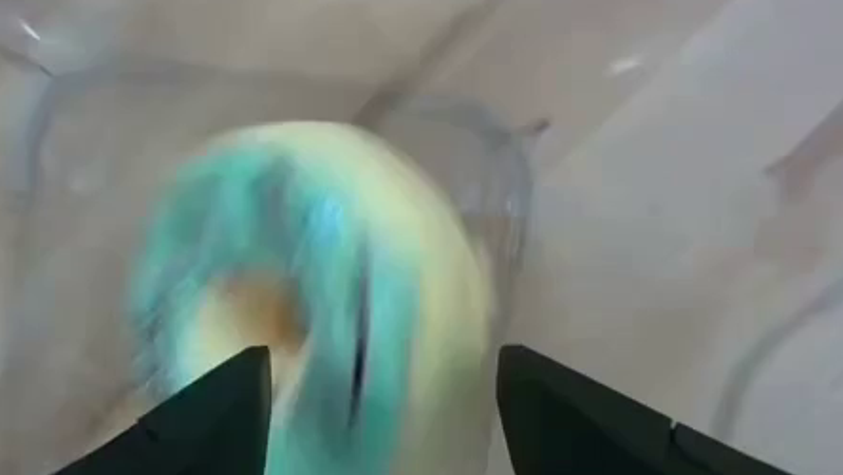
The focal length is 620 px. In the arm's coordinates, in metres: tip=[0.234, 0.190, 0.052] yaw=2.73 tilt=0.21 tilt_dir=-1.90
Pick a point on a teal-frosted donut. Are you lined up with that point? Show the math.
Teal-frosted donut: at (312, 323)
Where the gripper would land: (379, 318)
Offset right in the image ≈ -0.016 m
Offset up in the image ≈ -0.001 m
Image right, in the arm's axes = (cos(yaw), sin(yaw)) = (cos(2.73), sin(2.73)) = (-0.916, 0.400)
Image up, in the arm's axes = (-sin(yaw), cos(yaw)) = (-0.400, -0.916)
Move = offset right × image right + offset up × image up = -0.016 × (-0.916, 0.400) + (-0.001) × (-0.400, -0.916) = (0.015, -0.005) m
New position = tip + move = (0.234, 0.190) + (0.015, -0.005) = (0.249, 0.185) m
Distance to move = √(0.015² + (-0.005)²) = 0.016 m
Lined up (within 0.02 m)? 0.016 < 0.02, so yes
